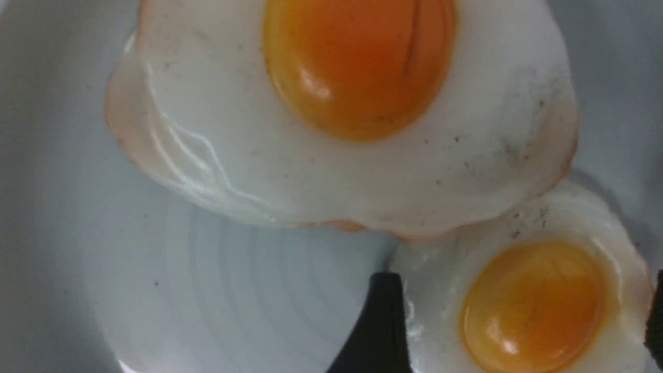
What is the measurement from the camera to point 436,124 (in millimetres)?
82

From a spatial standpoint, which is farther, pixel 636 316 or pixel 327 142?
pixel 636 316

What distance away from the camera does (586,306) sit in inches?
4.16

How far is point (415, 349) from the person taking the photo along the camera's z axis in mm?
107

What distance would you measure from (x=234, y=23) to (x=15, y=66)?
5.8 cm

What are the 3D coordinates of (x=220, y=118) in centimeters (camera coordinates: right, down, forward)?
(-2.0, -1.2, 7.7)

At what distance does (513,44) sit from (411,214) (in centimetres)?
3.4

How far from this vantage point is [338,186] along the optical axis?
0.271ft

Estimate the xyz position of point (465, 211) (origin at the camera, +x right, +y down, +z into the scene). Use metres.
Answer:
(0.023, 0.003, 0.088)

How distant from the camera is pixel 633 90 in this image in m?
0.122

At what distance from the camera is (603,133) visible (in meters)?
0.124

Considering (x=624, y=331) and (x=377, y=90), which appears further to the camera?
(x=624, y=331)

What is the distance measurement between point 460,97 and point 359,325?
0.153ft

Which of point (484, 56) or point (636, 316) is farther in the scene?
point (636, 316)

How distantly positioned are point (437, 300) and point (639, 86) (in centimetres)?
7.7

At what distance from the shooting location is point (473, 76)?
0.081 meters

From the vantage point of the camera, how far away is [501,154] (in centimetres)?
8.4

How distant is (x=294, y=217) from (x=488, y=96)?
40 mm

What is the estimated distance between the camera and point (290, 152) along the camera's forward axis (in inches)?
3.14

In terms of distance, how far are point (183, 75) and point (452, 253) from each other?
0.067 m

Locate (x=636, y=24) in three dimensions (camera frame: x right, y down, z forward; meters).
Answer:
(0.073, -0.042, 0.117)
